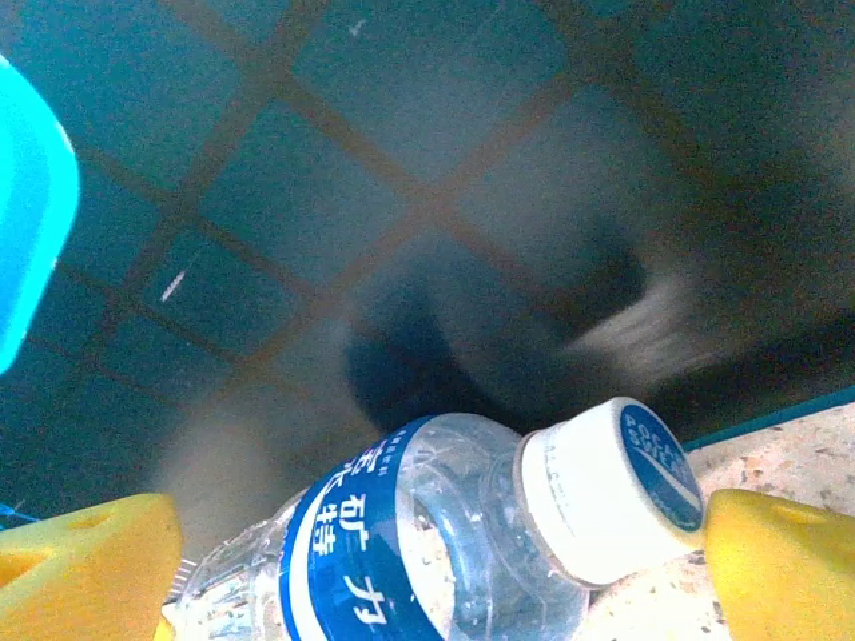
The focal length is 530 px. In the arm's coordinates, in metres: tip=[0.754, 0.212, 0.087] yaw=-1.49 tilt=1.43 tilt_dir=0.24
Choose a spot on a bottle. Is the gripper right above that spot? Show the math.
Bottle: pixel (464, 528)
Spot straight below the gripper: (437, 520)
Gap right in the image ≈ 0.003 m
Gap up in the image ≈ -0.002 m
Image right, in the arm's axes = (cos(yaw), sin(yaw)) = (cos(-1.49), sin(-1.49)) = (0.081, -0.997)
Image up, in the arm's axes = (-sin(yaw), cos(yaw)) = (0.997, 0.081)
Move = gap right * image right + gap up * image up = 0.003 * (0.081, -0.997) + (-0.002) * (0.997, 0.081) = (-0.002, -0.003) m
Target = tip + move = (0.754, 0.212) + (-0.002, -0.003) = (0.752, 0.209) m
Length of the move = sqrt((-0.002)^2 + (-0.003)^2) = 0.004 m
Lined up (within 0.02 m)? 0.004 < 0.02, so yes
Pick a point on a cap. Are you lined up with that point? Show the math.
Cap: pixel (607, 486)
Spot straight below the gripper: (437, 520)
Gap right in the image ≈ 0.028 m
Gap up in the image ≈ -0.003 m
Image right, in the arm's axes = (cos(yaw), sin(yaw)) = (cos(-1.49), sin(-1.49)) = (0.081, -0.997)
Image up, in the arm's axes = (-sin(yaw), cos(yaw)) = (0.997, 0.081)
Move = gap right * image right + gap up * image up = 0.028 * (0.081, -0.997) + (-0.003) * (0.997, 0.081) = (-0.001, -0.028) m
Target = tip + move = (0.754, 0.212) + (-0.001, -0.028) = (0.753, 0.184) m
Length of the move = sqrt((-0.001)^2 + (-0.028)^2) = 0.028 m
Lined up (within 0.02 m)? 0.028 >= 0.02, so no
